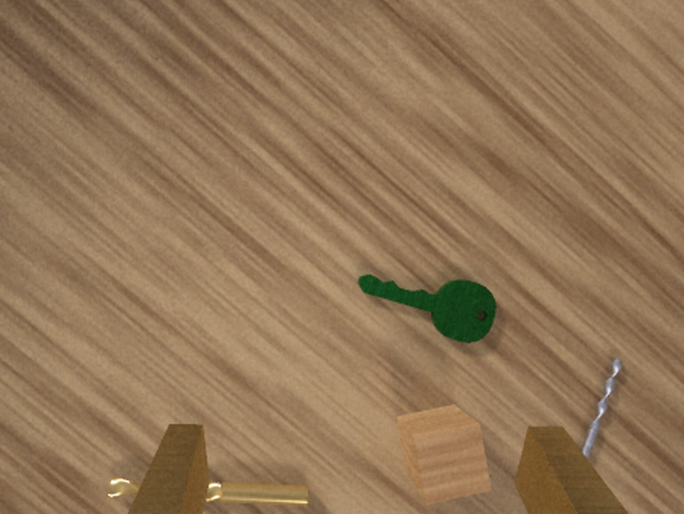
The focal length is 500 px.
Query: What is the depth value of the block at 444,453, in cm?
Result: 16.6 centimeters.
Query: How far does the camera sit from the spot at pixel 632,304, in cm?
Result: 20.1 centimeters.
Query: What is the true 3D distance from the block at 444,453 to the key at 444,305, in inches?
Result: 2.0 inches.
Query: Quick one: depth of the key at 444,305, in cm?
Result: 18.5 centimeters.
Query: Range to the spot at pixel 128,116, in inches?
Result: 6.7 inches.
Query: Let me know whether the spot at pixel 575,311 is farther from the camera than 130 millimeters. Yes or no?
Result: Yes.
